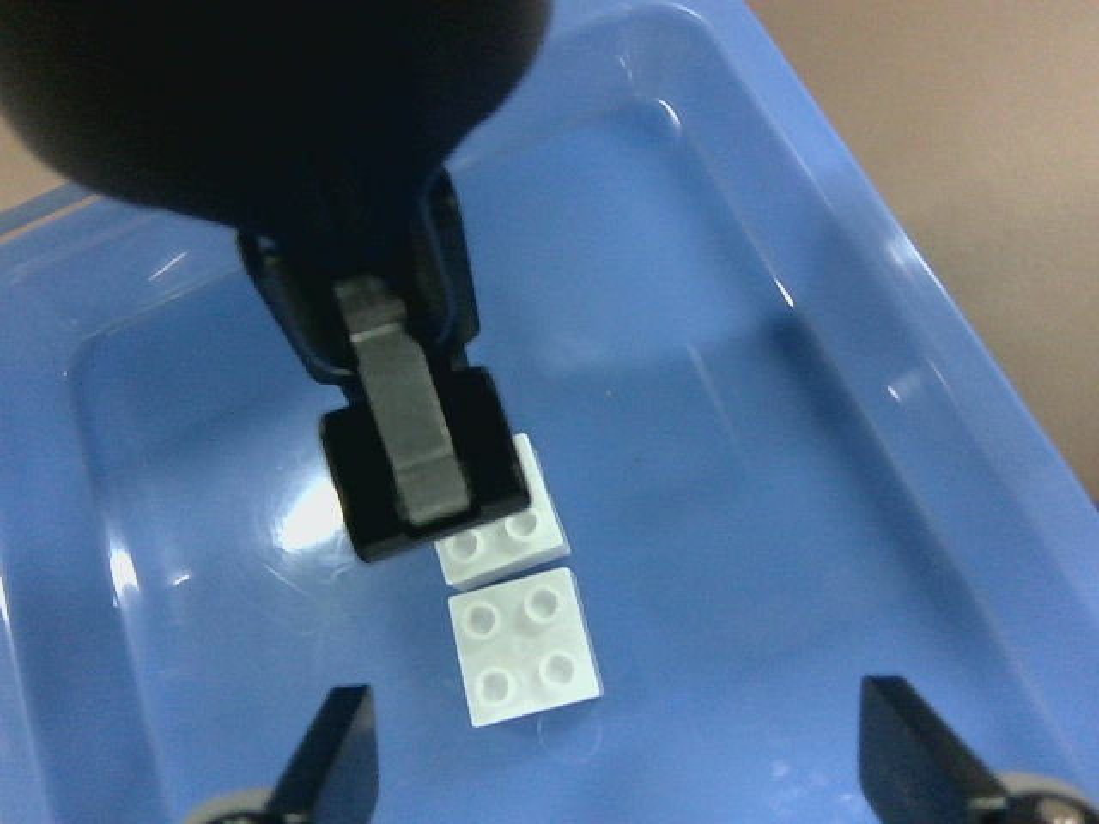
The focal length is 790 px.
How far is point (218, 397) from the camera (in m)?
0.248
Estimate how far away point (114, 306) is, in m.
0.259
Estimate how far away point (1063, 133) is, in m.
0.241
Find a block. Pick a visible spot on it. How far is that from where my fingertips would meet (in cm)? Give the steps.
Where the fingertips would meet: at (613, 705), depth ~ 16.0 cm
Block: at (521, 630), depth ~ 19.2 cm
Forward = object depth - fingertip depth = 19.2 - 16.0 = 3.2 cm
Right of the fingertips ~ -2.0 cm
Down from the fingertips ~ -0.6 cm
Distance = sqrt(forward**2 + right**2 + down**2) = sqrt(3.2**2 + (-2.0)**2 + (-0.6)**2) = 3.8 cm
